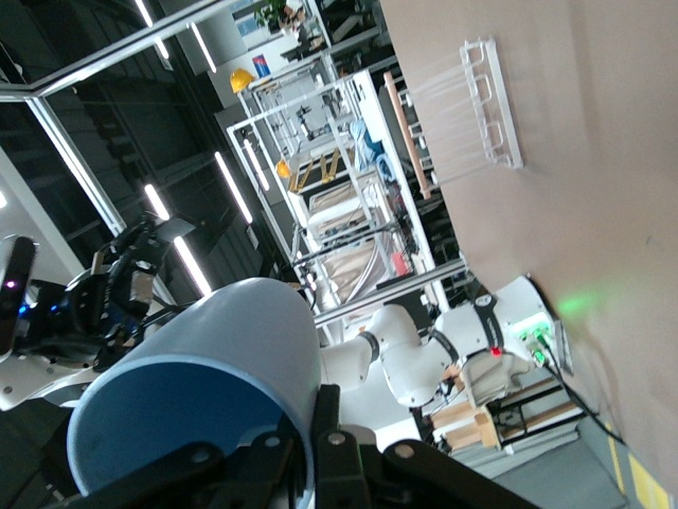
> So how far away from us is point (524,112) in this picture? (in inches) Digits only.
26.9
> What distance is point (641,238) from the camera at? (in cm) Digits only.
51.2
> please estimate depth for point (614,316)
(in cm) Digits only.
64.9
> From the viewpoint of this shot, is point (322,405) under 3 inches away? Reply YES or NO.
NO
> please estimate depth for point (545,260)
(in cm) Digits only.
83.7
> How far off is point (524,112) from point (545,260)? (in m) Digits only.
0.312
